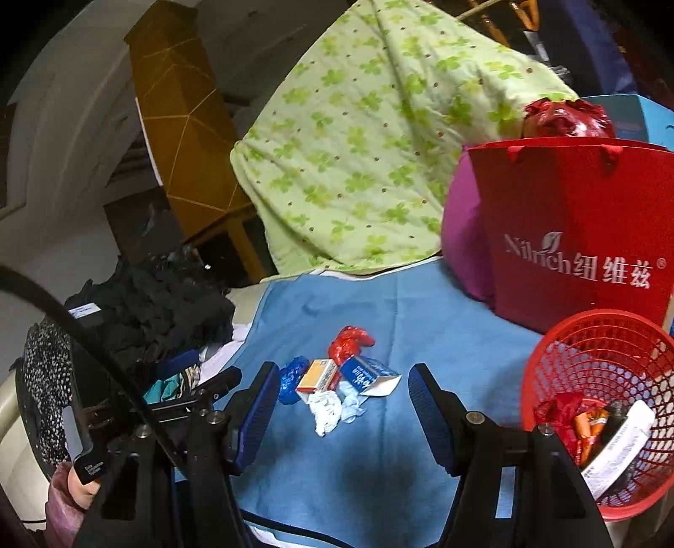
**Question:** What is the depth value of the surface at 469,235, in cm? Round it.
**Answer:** 50 centimeters.

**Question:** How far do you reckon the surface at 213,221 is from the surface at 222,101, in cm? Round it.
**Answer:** 80 centimeters.

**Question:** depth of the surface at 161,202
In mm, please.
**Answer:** 3561 millimeters.

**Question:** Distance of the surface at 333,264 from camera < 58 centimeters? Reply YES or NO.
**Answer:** NO.

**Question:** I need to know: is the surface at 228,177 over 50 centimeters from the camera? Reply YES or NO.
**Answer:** YES.

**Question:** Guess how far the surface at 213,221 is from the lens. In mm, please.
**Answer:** 1109 millimeters.

